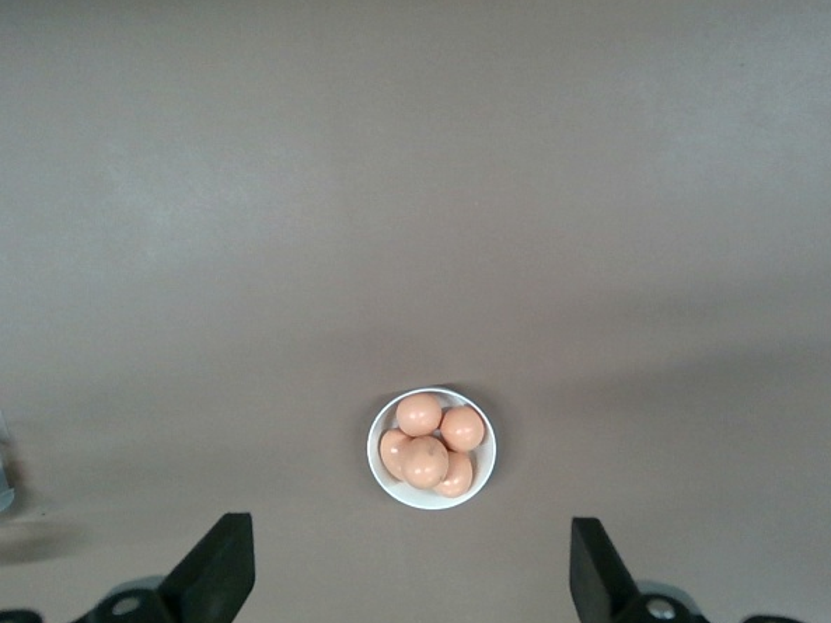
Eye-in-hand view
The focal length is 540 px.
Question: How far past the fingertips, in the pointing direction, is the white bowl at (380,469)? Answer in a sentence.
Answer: The axial distance from the jaws to the white bowl at (380,469) is 33.9 cm.

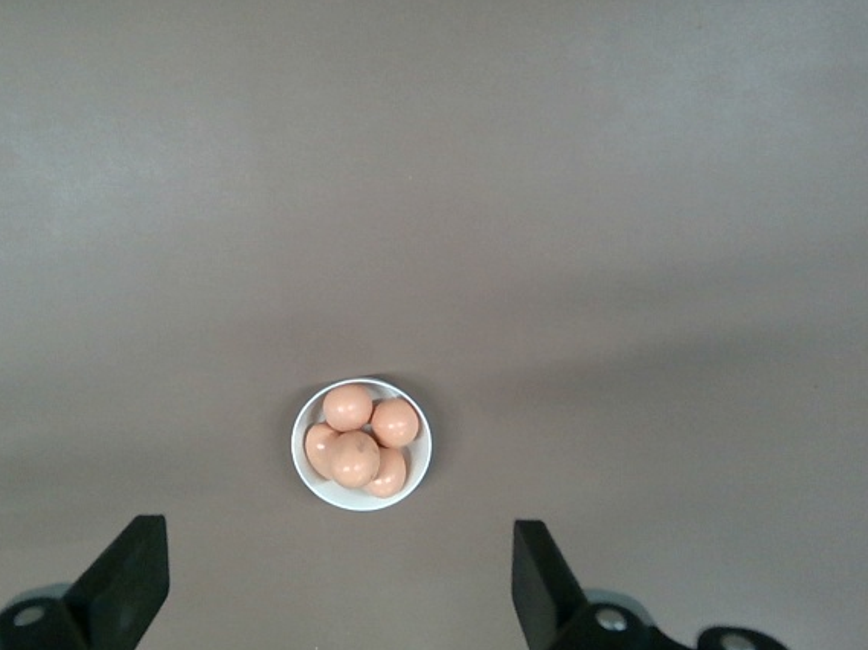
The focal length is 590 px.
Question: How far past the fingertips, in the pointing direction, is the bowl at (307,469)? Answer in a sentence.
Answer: The axial distance from the jaws to the bowl at (307,469) is 33.8 cm.

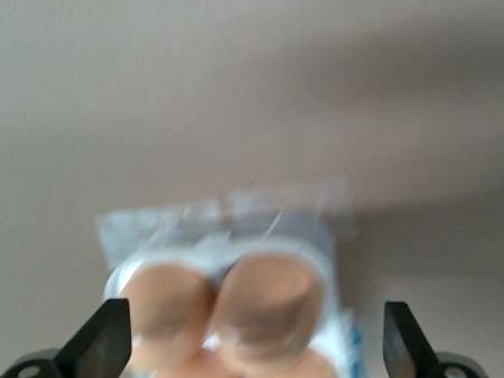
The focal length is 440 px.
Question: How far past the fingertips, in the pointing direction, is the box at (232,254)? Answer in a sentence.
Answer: The axial distance from the jaws to the box at (232,254) is 1.4 cm.

